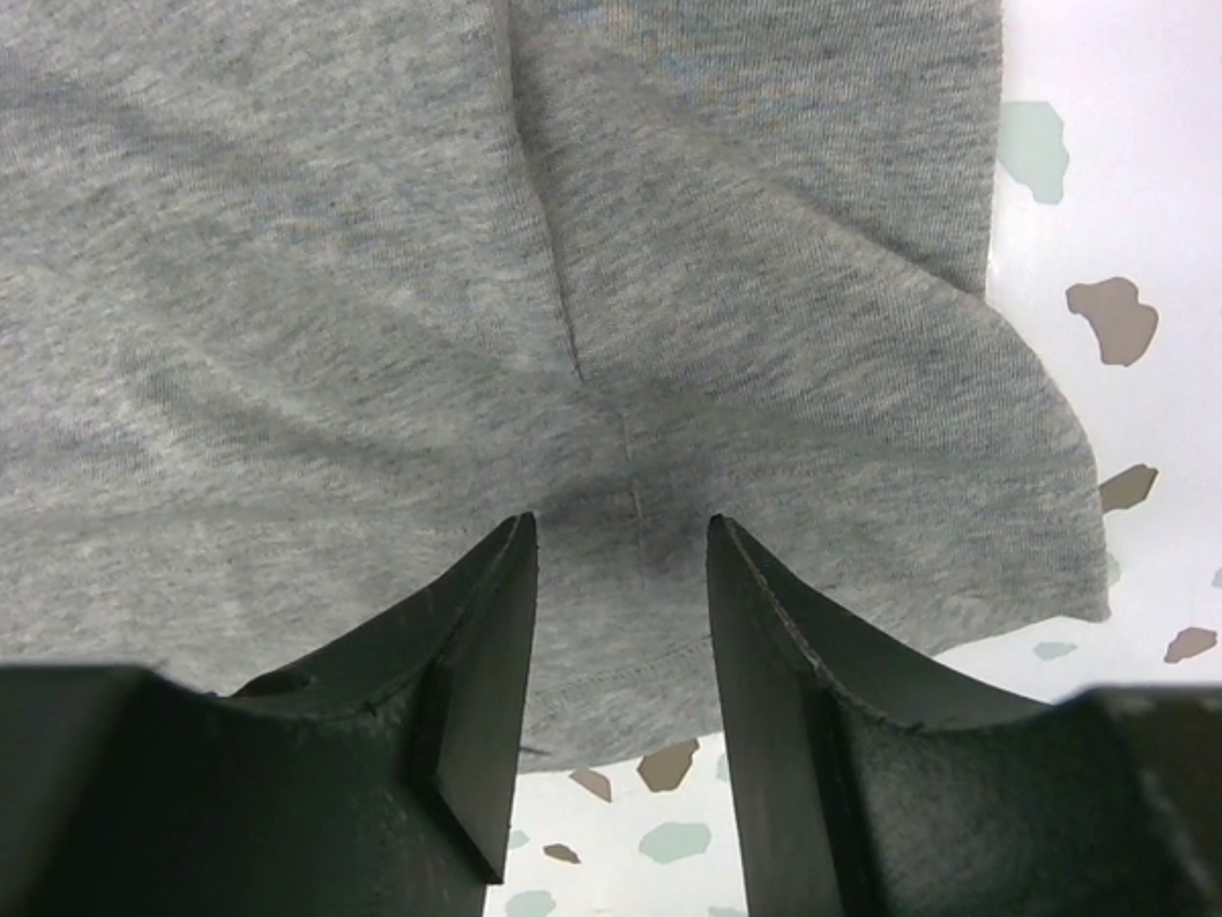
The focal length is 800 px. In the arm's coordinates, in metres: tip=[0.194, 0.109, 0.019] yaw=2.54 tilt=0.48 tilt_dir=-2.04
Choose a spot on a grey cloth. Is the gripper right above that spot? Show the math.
Grey cloth: at (373, 249)
Going straight down, the gripper lands at: (624, 507)
Gap right in the image ~ -0.041 m
Gap up in the image ~ 0.052 m
Image right, in the arm's axes = (cos(yaw), sin(yaw)) = (cos(2.54), sin(2.54)) = (-0.824, 0.566)
Image up, in the arm's axes = (-sin(yaw), cos(yaw)) = (-0.566, -0.824)
Move = gap right * image right + gap up * image up = -0.041 * (-0.824, 0.566) + 0.052 * (-0.566, -0.824) = (0.004, -0.066) m
Goal = tip + move = (0.194, 0.109) + (0.004, -0.066) = (0.198, 0.043) m
Distance to move = sqrt(0.004**2 + (-0.066)**2) = 0.066 m
Lined up (within 0.02 m)? 0.066 >= 0.02, so no
